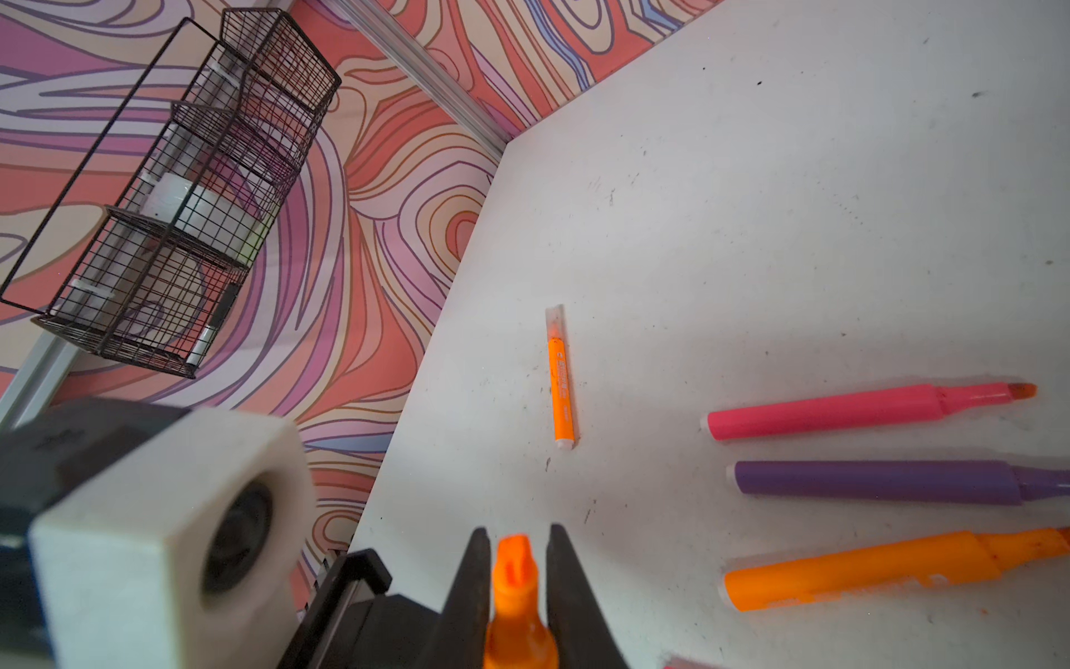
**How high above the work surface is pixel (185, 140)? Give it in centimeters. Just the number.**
36.7

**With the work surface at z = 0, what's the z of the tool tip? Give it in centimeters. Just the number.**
16.6

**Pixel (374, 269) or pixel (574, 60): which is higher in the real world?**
pixel (374, 269)

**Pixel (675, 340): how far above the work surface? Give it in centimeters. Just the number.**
0.0

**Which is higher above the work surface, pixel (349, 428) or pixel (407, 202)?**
pixel (407, 202)

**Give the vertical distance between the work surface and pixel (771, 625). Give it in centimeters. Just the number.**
0.0

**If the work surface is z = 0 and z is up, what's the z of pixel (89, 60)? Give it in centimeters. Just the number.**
47.2

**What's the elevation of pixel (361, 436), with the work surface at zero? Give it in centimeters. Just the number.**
2.0

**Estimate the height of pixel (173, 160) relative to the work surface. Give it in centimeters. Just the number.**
36.6

